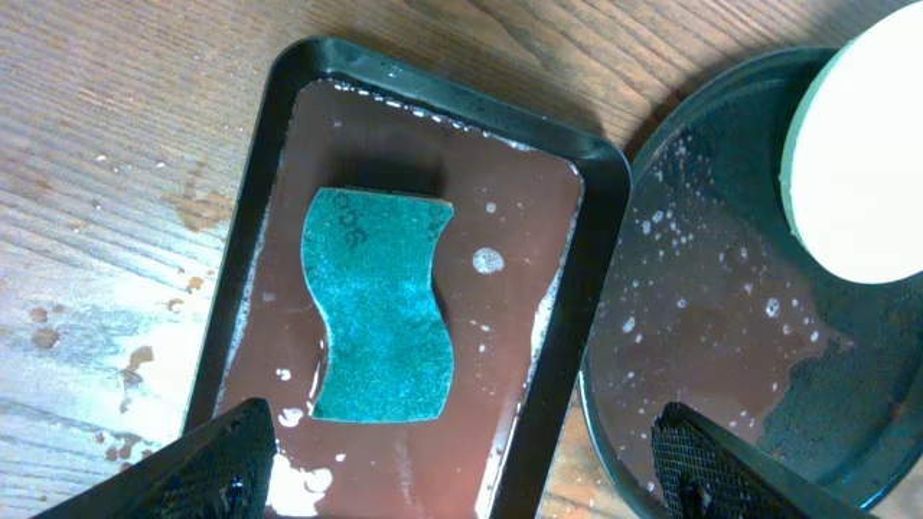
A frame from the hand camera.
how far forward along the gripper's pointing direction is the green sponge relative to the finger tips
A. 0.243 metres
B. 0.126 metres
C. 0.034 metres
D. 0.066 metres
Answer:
B. 0.126 metres
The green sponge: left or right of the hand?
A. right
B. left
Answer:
B. left
